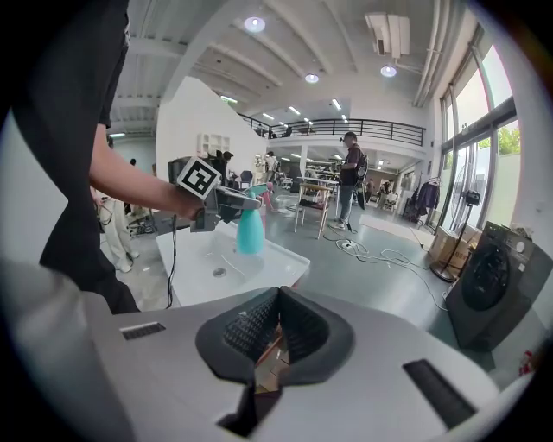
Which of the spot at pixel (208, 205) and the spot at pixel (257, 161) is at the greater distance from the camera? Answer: The spot at pixel (257, 161).
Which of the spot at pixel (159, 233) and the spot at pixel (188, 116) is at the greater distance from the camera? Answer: The spot at pixel (188, 116).
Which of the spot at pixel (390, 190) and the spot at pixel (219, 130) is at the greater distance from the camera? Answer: The spot at pixel (390, 190).
